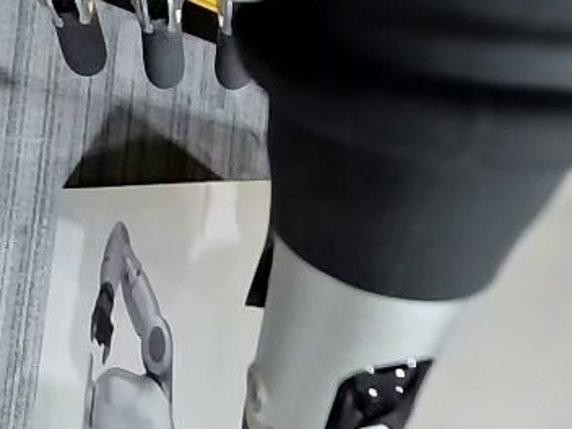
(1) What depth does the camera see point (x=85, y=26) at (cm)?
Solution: 14.1
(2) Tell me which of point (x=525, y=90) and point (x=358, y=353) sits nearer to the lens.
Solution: point (x=525, y=90)
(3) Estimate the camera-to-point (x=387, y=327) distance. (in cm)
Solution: 7.1
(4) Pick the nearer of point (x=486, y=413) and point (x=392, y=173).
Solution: point (x=392, y=173)
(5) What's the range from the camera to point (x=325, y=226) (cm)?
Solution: 6.5
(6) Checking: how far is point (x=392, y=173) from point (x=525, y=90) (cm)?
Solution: 1.5
